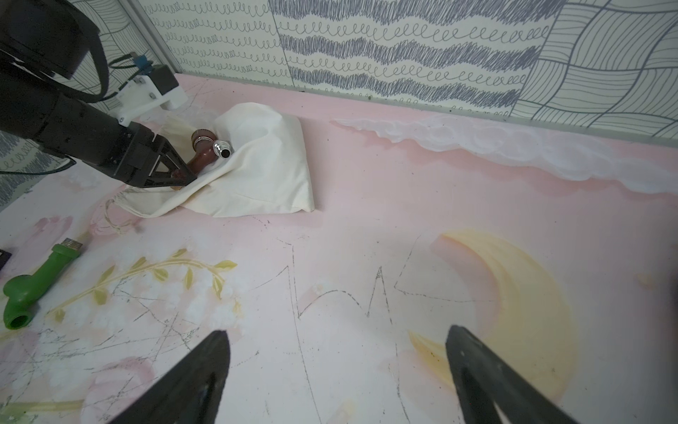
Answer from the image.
I want to know the distance between the gripper fingertips and the bag at (264, 172).
1. 64.3 centimeters 2. 39.5 centimeters 3. 24.3 centimeters
3. 24.3 centimeters
Estimate how much forward motion is left before the fingertips draw level with the brown tap at (204, 154).
1. 50.8 centimeters 2. 17.7 centimeters 3. 10.5 centimeters 4. 30.0 centimeters
4. 30.0 centimeters
left/right distance from the fingertips to the brown tap at (204, 154)
1. 20.8 centimeters left 2. 20.8 centimeters right
1. 20.8 centimeters left
